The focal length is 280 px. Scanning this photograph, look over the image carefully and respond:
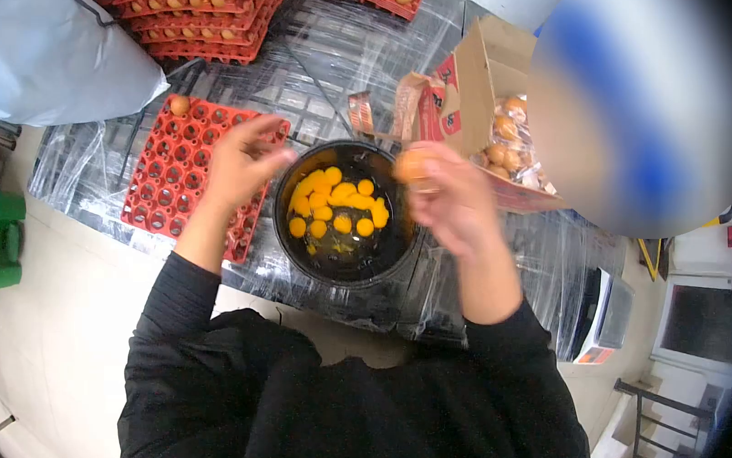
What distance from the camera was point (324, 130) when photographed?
559 millimetres

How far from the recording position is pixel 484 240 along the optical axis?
0.24m

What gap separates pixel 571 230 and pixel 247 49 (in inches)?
41.05

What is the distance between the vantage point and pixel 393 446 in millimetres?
299

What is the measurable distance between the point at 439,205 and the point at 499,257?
7.7cm

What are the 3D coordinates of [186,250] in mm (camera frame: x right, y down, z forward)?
(-195, 23, 261)

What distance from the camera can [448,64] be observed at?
386 mm

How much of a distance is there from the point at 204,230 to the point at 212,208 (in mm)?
25

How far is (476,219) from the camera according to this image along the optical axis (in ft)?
0.75

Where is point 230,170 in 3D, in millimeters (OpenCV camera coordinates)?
(-142, -63, 269)

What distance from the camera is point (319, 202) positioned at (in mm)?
523

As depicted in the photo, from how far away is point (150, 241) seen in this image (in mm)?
447

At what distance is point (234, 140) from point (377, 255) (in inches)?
13.59

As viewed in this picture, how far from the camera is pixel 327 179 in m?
0.53

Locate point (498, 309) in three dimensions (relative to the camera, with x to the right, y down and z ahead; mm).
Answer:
(142, 82, 263)

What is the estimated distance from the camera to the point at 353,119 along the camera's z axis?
1.859 ft

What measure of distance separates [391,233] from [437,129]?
220 mm

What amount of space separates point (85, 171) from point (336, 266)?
2.135ft
